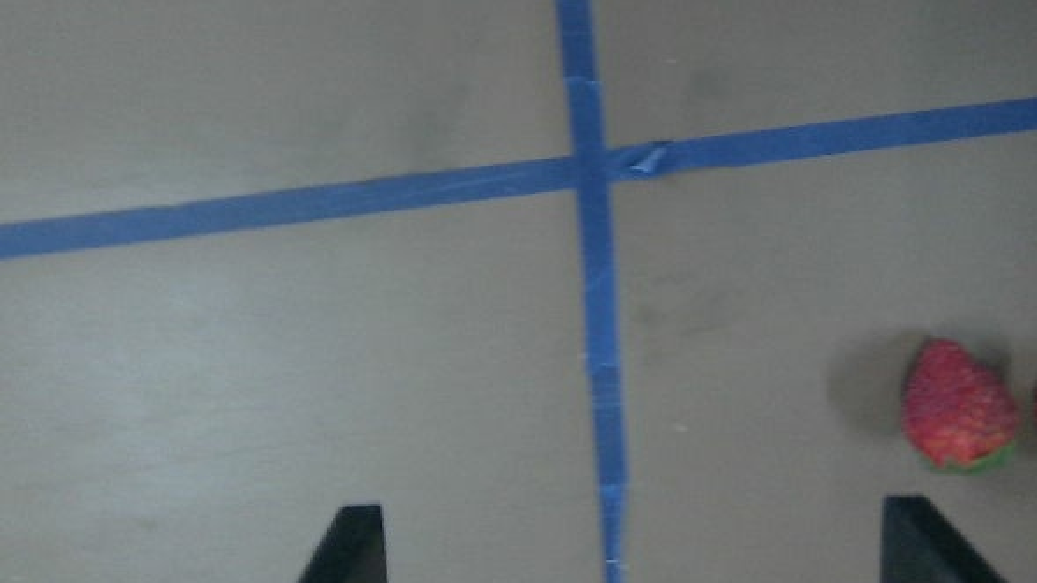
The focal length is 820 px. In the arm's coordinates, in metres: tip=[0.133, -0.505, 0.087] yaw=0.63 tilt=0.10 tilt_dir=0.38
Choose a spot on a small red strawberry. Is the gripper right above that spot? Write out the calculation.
Small red strawberry: at (960, 411)
Where the gripper would land: (578, 372)
Gap right in the image ≈ 0.110 m
Gap up in the image ≈ -0.009 m
Image right, in the arm's axes = (cos(yaw), sin(yaw)) = (cos(0.63), sin(0.63)) = (0.808, 0.589)
Image up, in the arm's axes = (-sin(yaw), cos(yaw)) = (-0.589, 0.808)
Move = gap right · image right + gap up · image up = 0.110 · (0.808, 0.589) + (-0.009) · (-0.589, 0.808) = (0.094, 0.058) m
Goal = tip + move = (0.133, -0.505) + (0.094, 0.058) = (0.227, -0.447) m
Length of the move = √(0.094² + 0.058²) = 0.110 m
Lined up (within 0.02 m)? 0.110 ≥ 0.02, so no
